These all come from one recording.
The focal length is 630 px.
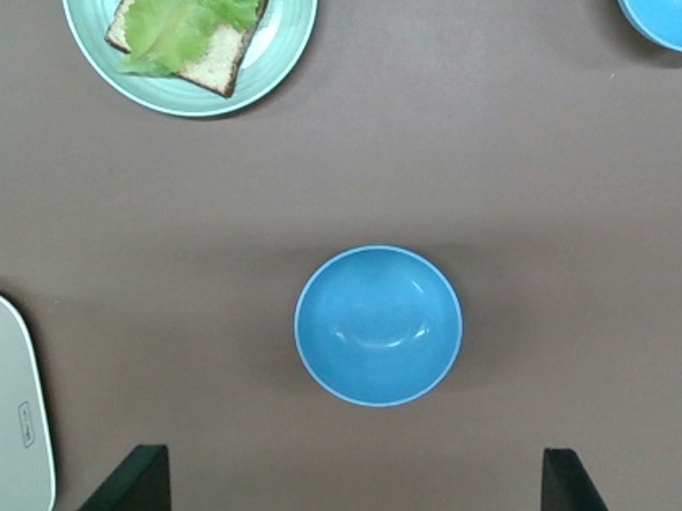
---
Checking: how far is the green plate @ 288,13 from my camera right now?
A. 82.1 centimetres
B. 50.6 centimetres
B.
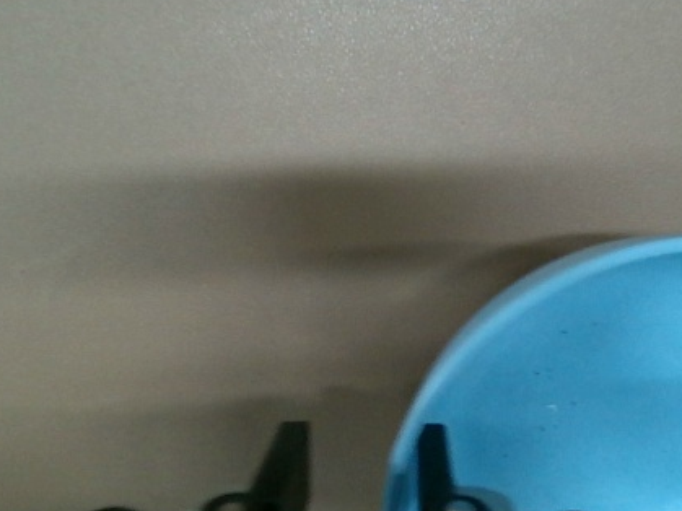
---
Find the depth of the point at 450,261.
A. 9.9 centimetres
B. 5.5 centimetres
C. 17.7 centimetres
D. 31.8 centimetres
C.
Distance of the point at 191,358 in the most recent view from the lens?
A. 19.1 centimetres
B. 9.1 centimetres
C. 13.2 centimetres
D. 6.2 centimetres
A.
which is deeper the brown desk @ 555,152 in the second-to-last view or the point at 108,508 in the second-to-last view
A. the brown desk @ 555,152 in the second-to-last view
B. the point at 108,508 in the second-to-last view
A.
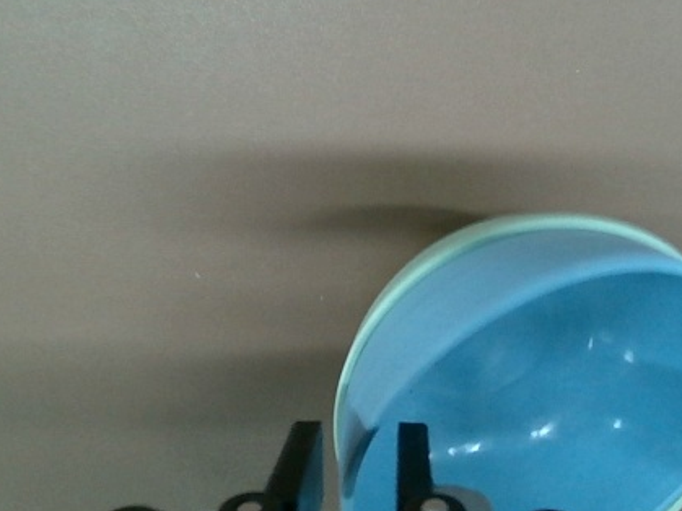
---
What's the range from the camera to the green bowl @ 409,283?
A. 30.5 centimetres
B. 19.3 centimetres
B.
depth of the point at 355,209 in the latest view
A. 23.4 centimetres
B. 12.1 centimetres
A.
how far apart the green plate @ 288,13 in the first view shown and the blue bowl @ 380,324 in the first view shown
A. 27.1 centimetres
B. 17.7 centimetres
A.
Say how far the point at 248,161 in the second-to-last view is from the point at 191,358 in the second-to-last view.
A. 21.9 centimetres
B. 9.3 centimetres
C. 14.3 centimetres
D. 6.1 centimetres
D.
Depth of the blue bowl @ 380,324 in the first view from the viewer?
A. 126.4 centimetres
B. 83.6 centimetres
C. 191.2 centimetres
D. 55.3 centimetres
D.
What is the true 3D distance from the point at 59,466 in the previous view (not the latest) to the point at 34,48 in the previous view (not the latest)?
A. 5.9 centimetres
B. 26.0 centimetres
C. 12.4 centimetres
C.
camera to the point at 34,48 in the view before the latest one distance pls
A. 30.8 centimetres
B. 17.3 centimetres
B.
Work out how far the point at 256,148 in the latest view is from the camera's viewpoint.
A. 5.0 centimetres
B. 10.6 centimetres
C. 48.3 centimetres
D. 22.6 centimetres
D.
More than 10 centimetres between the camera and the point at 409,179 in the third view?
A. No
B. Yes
B.
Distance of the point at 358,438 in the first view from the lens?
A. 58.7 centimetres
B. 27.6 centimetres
A.
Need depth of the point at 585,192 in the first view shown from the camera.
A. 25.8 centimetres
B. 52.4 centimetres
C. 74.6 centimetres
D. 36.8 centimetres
B.
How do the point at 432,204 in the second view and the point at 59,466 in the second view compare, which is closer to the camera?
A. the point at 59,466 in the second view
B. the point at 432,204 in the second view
B.
